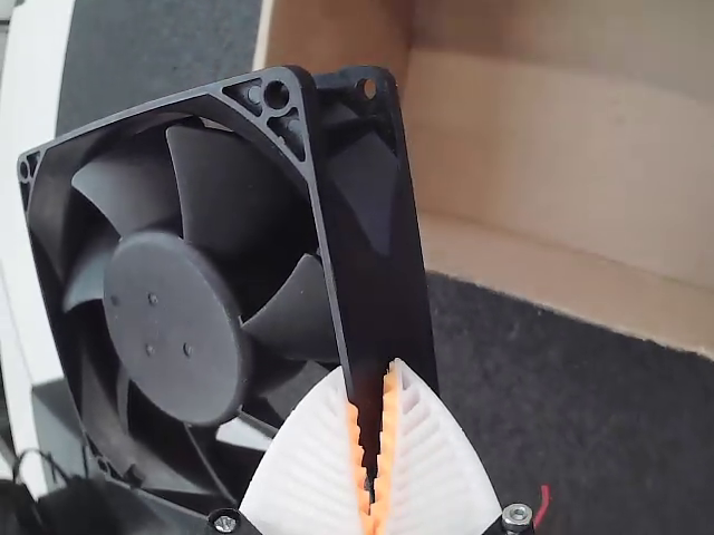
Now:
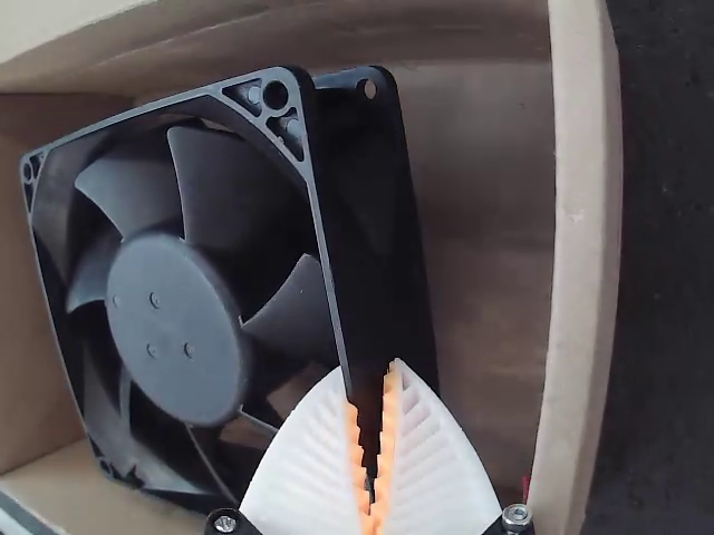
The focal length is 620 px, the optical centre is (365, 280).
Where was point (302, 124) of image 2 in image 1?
moved
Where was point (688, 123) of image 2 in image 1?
out of view
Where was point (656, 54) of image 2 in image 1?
out of view
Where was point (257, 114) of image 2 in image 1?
moved
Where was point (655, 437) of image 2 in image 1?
out of view
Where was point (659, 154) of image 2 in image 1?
out of view
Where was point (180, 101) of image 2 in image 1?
on the gripper
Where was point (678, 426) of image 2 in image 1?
out of view
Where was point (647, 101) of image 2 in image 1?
out of view
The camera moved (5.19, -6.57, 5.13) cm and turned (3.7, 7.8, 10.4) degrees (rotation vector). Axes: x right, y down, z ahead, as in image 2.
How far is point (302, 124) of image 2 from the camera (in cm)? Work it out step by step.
Match in image 1: it moved, so can't triangulate
Depth by eye ≈ 11.5 cm
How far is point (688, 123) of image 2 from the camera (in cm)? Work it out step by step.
Match in image 1: out of view, so can't triangulate
Depth by eye ≈ 13.2 cm
